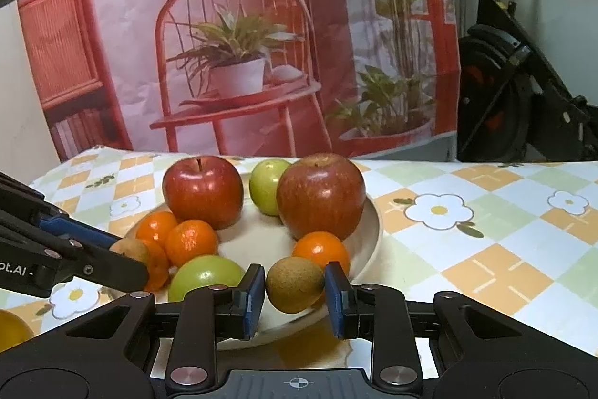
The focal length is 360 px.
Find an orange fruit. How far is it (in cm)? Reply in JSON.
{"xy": [320, 246], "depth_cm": 19.8}
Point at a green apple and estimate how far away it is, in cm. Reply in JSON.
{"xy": [264, 180], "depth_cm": 27.9}
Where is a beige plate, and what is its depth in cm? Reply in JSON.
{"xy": [259, 238], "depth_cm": 26.9}
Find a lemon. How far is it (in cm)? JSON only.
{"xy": [7, 326], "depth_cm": 14.5}
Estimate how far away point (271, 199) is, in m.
0.277
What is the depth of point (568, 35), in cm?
88.2
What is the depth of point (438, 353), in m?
0.078
